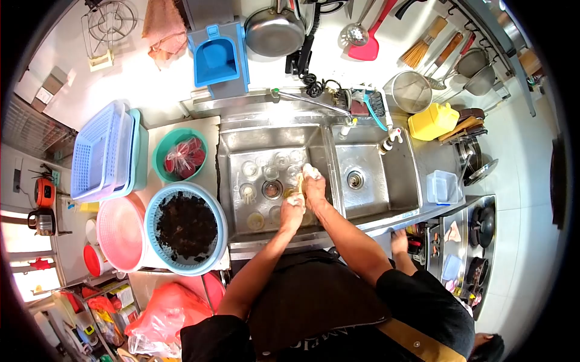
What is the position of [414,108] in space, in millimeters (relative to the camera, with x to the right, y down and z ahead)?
(530, -296, 559)

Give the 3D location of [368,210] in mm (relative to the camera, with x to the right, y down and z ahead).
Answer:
(510, 165, 1011)

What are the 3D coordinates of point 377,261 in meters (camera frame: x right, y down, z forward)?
(0.221, 0.184, 0.363)

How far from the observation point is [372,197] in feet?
3.50

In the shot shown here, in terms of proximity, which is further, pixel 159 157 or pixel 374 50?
pixel 159 157

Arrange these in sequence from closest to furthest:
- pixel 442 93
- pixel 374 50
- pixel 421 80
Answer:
pixel 374 50 → pixel 421 80 → pixel 442 93

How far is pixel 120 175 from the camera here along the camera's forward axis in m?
0.46

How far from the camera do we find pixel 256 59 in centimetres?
47.2

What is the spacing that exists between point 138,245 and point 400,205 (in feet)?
4.57

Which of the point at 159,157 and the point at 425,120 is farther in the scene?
the point at 425,120

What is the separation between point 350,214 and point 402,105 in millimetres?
658

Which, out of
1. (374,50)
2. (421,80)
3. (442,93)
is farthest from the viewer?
(442,93)

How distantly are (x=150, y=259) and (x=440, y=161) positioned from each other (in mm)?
1564

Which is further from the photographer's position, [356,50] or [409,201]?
[409,201]

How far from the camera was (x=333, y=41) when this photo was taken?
16.38 inches

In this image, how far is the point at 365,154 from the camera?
1102 millimetres

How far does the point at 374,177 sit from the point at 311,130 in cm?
53.8

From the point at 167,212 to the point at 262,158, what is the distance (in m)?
0.59

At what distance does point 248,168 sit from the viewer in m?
1.00

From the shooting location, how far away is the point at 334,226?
46.3 cm

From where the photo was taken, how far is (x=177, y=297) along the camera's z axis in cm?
57.5

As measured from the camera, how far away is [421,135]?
0.76 metres

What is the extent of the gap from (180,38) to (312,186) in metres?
0.54
